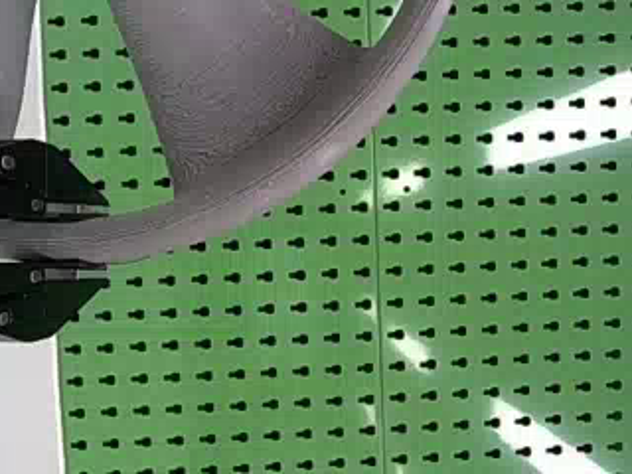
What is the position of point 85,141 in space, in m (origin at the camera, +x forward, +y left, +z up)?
(0.619, 0.350, 0.146)

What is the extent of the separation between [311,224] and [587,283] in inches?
17.09

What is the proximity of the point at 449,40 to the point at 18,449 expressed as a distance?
840 millimetres

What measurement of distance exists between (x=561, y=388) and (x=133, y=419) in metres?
0.67

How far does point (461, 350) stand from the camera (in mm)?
674

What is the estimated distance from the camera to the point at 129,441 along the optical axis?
627mm

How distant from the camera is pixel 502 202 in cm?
67.3

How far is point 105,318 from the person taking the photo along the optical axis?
0.63 m

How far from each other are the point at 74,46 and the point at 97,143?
0.15m

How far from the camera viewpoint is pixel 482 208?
2.203 ft

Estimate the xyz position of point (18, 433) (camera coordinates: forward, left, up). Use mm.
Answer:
(511, 383, -254)

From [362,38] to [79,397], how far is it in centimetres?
69.3

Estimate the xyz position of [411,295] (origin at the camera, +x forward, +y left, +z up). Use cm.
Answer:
(66.7, -14.5, -8.9)

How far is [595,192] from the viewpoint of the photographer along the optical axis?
68.0 cm

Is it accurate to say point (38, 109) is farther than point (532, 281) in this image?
No

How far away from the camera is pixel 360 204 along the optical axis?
0.67m

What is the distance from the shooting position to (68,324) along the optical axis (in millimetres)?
619

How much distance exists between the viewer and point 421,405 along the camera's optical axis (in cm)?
66.9

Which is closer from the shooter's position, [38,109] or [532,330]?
[38,109]

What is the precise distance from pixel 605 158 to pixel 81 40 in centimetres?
81.5

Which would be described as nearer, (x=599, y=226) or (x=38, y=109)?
(x=38, y=109)
